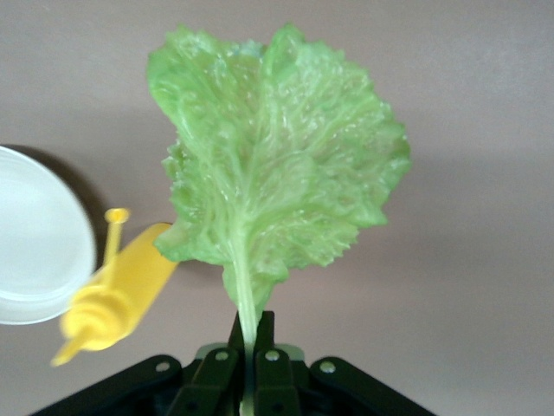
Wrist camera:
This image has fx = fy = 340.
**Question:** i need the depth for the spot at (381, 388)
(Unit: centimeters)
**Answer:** 10 centimeters

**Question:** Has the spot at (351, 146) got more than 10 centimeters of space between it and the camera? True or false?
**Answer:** True

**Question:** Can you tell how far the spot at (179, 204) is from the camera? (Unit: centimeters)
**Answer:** 16 centimeters

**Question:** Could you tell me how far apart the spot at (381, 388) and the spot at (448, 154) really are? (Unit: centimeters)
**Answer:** 28 centimeters

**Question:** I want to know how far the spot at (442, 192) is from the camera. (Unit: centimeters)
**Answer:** 34 centimeters

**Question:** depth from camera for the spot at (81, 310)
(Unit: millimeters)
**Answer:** 205 millimeters

